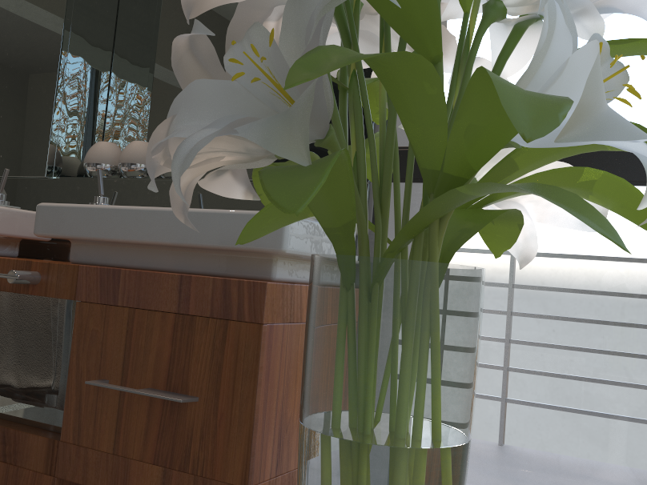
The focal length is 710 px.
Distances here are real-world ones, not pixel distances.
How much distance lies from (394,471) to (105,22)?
7.92ft

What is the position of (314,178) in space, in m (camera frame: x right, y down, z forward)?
(-0.01, -0.04, 0.41)

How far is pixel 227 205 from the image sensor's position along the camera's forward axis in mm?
2036

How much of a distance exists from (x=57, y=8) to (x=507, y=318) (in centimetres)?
584

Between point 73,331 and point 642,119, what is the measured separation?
11.0 ft

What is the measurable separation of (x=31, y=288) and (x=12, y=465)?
1.36 ft

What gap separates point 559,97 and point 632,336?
12.1 ft

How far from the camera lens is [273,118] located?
0.46 m

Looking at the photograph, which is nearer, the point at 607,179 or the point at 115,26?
the point at 607,179

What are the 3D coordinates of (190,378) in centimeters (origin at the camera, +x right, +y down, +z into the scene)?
(-28, 28, 147)

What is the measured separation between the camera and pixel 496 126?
460 millimetres

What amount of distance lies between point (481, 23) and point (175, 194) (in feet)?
1.00

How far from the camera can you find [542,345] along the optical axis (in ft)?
22.3

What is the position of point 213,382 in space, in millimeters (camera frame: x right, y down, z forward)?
(-223, 283, 1448)

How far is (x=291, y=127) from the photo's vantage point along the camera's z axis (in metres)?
0.44

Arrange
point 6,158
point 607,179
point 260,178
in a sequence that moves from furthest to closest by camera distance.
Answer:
point 6,158 > point 607,179 > point 260,178

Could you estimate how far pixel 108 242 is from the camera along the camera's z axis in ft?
5.73

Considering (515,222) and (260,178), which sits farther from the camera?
(515,222)

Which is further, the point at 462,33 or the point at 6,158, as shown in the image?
the point at 6,158

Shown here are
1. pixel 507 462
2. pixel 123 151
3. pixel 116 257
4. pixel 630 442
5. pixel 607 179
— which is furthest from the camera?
pixel 507 462

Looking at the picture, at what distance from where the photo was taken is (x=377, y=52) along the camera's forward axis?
2.33 feet

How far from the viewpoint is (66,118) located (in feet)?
7.94

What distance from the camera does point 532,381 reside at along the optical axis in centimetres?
383
